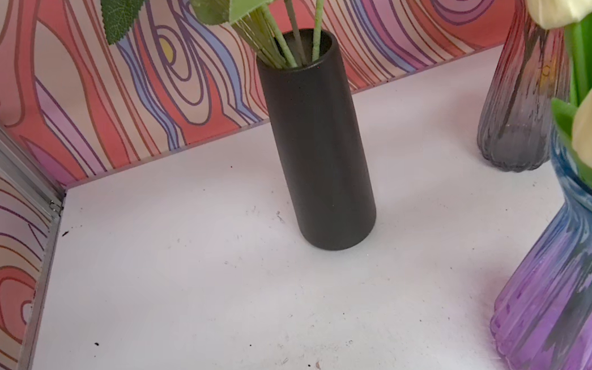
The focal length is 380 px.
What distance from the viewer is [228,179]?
1.922 ft

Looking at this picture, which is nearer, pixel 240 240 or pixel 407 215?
pixel 407 215

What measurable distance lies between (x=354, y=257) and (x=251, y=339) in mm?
142

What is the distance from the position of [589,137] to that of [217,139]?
0.602 m

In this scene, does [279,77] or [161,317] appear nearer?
[279,77]

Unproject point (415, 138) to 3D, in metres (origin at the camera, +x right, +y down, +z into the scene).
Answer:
(0.177, -0.063, 0.551)

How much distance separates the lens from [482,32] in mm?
677

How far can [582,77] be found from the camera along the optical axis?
0.592ft

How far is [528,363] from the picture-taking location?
26.9 cm

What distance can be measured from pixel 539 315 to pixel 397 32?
1.715ft

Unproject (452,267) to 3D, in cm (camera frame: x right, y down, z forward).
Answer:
(17.3, 8.5, 39.2)

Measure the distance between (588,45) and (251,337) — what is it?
0.364 meters

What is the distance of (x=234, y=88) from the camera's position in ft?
2.163

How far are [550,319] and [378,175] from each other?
0.303 meters

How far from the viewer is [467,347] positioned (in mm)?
330

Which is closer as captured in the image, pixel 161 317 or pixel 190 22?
pixel 161 317

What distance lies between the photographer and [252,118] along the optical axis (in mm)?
691

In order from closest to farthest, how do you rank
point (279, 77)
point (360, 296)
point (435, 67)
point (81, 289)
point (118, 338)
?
point (279, 77), point (360, 296), point (118, 338), point (81, 289), point (435, 67)

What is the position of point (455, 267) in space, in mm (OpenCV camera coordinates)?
(176, 84, 391)

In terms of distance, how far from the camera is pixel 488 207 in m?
0.435

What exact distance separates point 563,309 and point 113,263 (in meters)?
0.514

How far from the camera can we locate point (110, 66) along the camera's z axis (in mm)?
611

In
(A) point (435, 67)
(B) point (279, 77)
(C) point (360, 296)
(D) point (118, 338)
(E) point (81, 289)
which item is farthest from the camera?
(A) point (435, 67)
